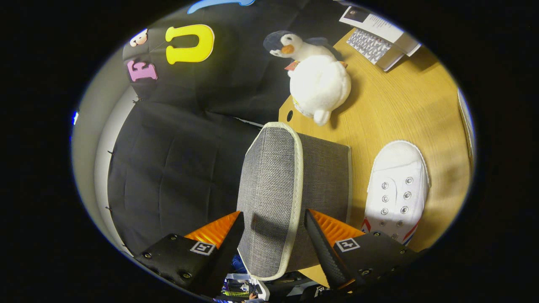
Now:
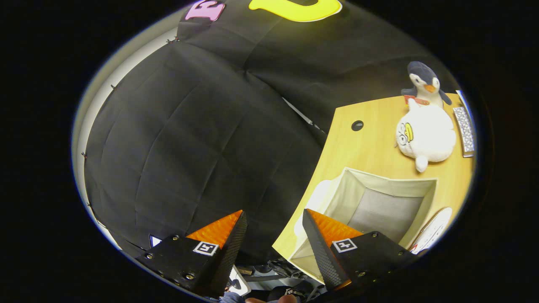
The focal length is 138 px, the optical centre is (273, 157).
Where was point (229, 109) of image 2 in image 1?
[204, 145]
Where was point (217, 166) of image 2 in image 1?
[212, 192]
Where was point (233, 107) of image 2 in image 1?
[206, 143]
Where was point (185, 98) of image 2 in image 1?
[170, 148]
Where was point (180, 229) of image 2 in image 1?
hidden
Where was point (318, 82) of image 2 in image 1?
[253, 97]
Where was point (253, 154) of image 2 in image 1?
[236, 174]
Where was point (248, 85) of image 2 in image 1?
[211, 121]
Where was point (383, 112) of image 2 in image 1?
hidden
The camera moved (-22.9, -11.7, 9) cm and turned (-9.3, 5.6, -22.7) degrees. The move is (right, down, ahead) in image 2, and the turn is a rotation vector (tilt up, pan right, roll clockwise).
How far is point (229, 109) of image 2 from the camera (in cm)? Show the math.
In image 1: (204, 145)
Lens distortion: too large to triangulate
Depth by eye ≈ 74.9 cm
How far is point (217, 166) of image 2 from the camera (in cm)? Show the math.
In image 1: (212, 192)
Lens distortion: too large to triangulate
Depth by eye ≈ 73.1 cm
